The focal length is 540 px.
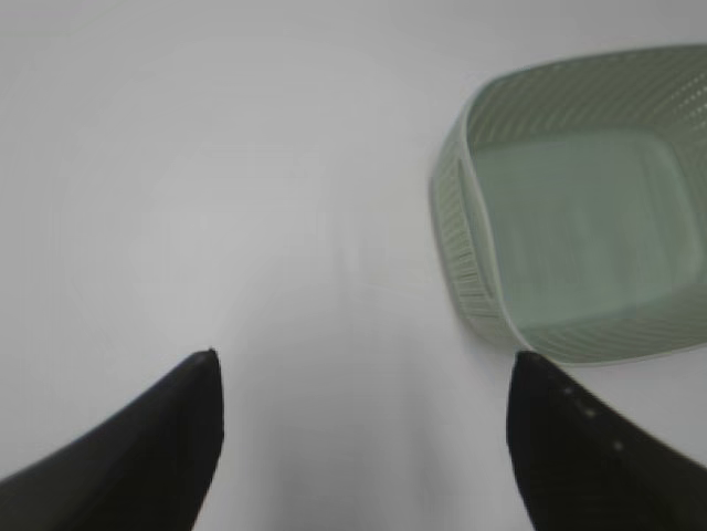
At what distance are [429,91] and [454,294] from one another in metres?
0.132

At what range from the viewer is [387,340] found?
311 mm

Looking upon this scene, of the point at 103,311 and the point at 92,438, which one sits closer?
the point at 92,438

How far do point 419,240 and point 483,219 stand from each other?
0.230 feet

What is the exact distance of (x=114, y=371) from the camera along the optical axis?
0.918ft

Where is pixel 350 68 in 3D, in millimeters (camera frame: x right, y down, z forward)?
(-4, -114, 342)

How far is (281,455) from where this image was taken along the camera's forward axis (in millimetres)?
289

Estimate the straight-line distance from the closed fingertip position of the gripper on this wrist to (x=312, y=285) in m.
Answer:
0.191

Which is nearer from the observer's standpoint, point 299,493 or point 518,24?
point 299,493

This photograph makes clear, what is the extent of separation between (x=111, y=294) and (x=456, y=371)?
196 mm

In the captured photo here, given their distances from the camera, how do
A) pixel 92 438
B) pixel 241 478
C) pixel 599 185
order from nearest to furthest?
pixel 92 438, pixel 241 478, pixel 599 185

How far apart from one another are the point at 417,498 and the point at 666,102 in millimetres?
277

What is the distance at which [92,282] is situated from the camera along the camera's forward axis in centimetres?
28.6

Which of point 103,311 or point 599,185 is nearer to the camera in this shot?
point 103,311

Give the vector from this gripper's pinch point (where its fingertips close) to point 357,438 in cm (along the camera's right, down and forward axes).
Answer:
(-0.2, 7.1, 17.8)

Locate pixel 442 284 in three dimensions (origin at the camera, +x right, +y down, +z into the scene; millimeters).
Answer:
(51, 21, 324)

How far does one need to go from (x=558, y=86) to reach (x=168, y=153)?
0.223 m

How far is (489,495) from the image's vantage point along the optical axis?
308mm

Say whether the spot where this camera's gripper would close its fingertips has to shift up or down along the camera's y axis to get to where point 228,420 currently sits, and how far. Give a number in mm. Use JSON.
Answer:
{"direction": "down", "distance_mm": 57}

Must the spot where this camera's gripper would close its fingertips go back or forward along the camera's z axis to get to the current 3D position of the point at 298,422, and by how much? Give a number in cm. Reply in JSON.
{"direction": "forward", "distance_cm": 17.3}

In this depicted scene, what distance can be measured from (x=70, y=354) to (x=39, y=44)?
0.567 ft

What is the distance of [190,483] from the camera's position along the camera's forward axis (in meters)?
0.099

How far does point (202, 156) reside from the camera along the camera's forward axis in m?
0.311

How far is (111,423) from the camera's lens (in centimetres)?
8.7

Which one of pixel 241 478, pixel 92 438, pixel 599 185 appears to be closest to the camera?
pixel 92 438

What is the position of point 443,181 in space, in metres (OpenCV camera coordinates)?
(0.050, -0.039, 0.313)

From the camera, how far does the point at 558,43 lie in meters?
0.376
